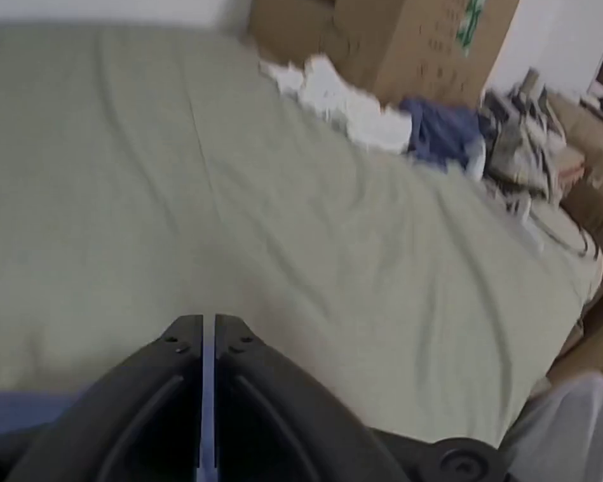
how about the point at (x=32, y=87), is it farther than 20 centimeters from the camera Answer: yes
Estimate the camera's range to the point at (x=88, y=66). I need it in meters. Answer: Roughly 0.548 meters.
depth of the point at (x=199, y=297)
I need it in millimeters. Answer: It's 322 millimeters away.
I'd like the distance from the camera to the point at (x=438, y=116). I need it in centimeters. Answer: 82.3 centimeters, roughly.
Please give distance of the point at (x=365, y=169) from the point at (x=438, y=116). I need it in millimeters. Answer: 363 millimeters or so.
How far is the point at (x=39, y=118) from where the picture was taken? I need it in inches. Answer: Looks like 15.5 inches.
